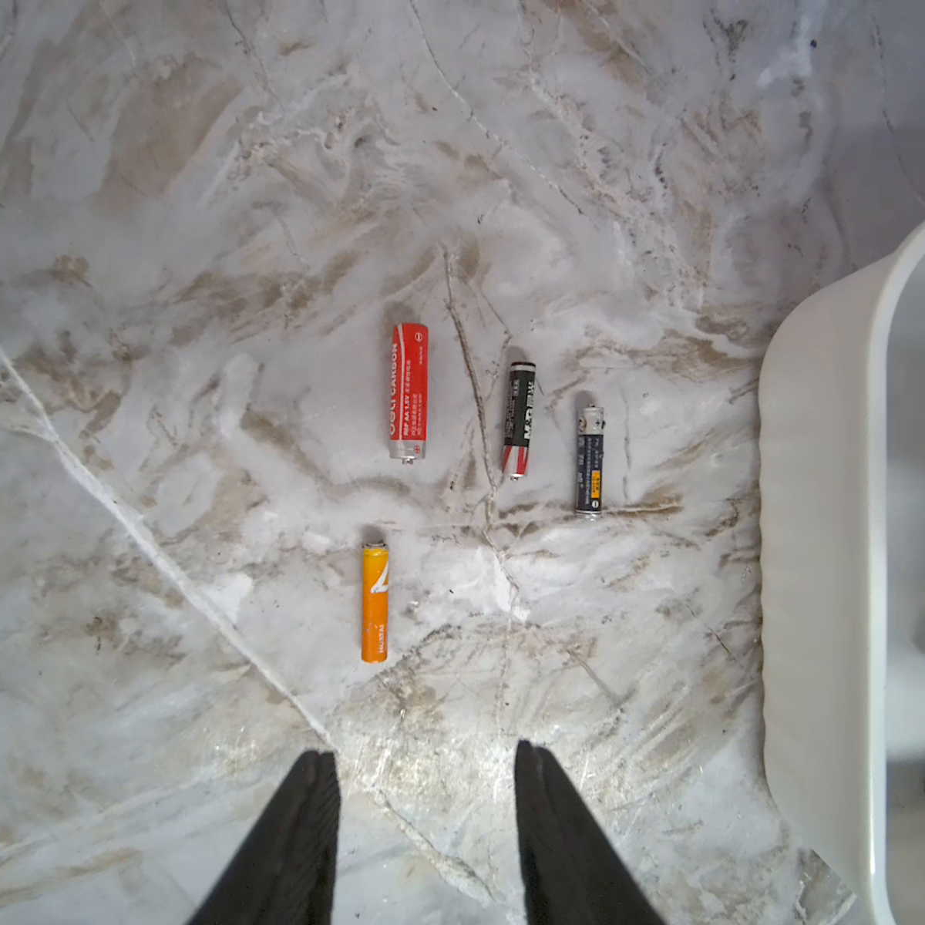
[request] what's the in-plane offset to the red battery at <409, 338> from the tool tip's line
I need it in centimeters. Reply in plain English.
[reply] For the TCP to aim directly at the red battery at <409, 338>, the required in-plane correction is 0.7 centimeters left and 4.5 centimeters up.
[request] How far is the red battery at <409, 338> beyond where the jaws currently end, along the gripper axis, in centimeters? Reply in plain English.
[reply] The forward distance from the fingertips along the tool axis to the red battery at <409, 338> is 13.3 centimeters.
[request] How much up-down offset separates the black-and-silver battery at <589, 425> from the TCP's approach line in the tool frame, in centimeters? Reply in plain English.
[reply] Relative to where the jaws point in the wrist view, the black-and-silver battery at <589, 425> is 1.3 centimeters up.
[request] How far is the orange battery at <373, 556> from the end of the gripper fingers, in centimeters? Reply in plain English.
[reply] The separation between the fingertips and the orange battery at <373, 556> measures 11.1 centimeters.
[request] How far must the end effector move forward until its tips are level with the black-and-silver battery at <589, 425>, in centimeters? Reply in plain English.
[reply] Moving straight along its axis, the tool tip reaches the level of the black-and-silver battery at <589, 425> after 13.1 centimeters.
